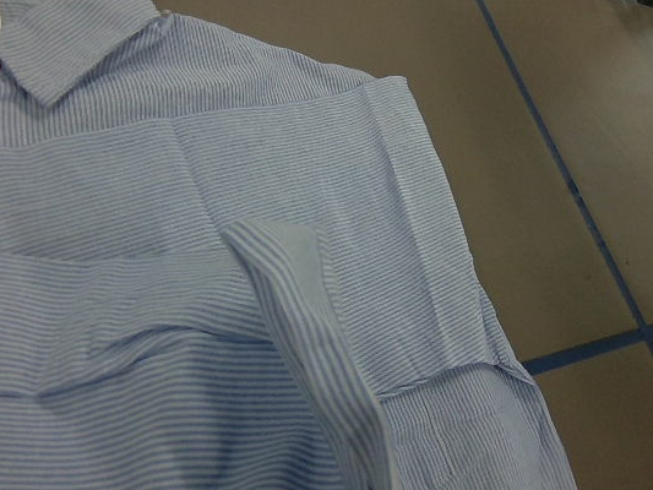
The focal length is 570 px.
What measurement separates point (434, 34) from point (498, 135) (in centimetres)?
10.6

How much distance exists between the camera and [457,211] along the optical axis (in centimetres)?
39.6

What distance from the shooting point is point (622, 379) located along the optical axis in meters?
0.39

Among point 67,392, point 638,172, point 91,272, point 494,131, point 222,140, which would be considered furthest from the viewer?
point 638,172

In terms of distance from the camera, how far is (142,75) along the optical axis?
0.34 meters

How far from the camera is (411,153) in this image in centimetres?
40.2

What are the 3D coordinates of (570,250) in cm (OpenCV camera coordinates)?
(18.7, 0.4, 43.0)

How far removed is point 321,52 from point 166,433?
11.09 inches

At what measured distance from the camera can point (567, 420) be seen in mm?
353

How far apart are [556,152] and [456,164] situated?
0.12 metres

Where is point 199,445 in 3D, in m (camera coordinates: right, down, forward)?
(-0.056, 0.088, 0.253)

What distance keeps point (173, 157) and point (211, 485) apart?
0.17 meters

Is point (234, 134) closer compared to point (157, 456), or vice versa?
point (157, 456)

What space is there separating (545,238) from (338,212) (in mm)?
176

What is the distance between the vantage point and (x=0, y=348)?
9.46 inches

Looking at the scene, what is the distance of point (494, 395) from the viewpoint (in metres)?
0.33

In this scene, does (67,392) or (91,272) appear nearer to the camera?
(67,392)

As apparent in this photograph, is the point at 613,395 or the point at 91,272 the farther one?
the point at 613,395

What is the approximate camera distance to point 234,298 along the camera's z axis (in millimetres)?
278

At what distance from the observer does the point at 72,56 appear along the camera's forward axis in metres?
0.32

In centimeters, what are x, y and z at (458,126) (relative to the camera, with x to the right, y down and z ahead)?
(10.4, -9.3, 44.1)

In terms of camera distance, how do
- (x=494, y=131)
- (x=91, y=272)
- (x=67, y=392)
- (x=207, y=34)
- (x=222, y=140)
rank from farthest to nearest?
(x=494, y=131) → (x=207, y=34) → (x=222, y=140) → (x=91, y=272) → (x=67, y=392)

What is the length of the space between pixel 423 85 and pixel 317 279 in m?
0.28
